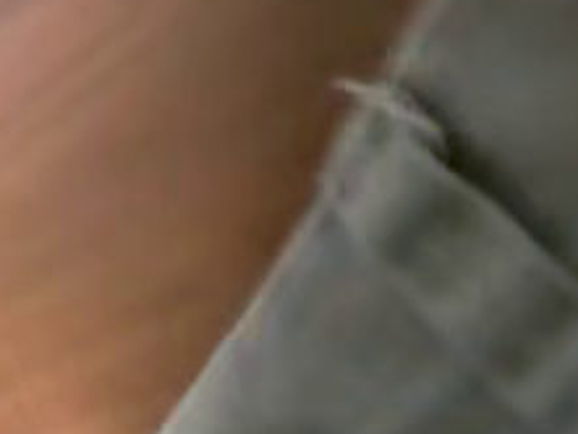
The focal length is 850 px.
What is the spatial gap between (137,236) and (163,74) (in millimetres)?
17

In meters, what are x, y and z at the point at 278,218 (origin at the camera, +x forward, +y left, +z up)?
(0.080, 0.001, 0.000)

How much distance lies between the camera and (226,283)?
0.08m

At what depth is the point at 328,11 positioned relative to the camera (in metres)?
0.07

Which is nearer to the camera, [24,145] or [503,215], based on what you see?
[503,215]

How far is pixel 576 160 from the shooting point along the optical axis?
7.0 cm

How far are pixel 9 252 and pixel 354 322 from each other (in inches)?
1.80

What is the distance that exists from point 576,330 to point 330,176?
0.02 metres

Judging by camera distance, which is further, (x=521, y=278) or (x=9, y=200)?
(x=9, y=200)

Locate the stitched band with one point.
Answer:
(519, 388)

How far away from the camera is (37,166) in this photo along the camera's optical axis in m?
0.10

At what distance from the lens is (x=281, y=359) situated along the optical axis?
83mm

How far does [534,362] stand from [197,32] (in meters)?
0.04

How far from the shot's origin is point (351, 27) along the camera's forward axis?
0.07m

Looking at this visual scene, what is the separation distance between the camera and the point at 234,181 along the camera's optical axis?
0.08 metres

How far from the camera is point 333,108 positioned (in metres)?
0.08

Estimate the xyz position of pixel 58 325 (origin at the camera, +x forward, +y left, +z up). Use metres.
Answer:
(0.097, 0.027, -0.013)
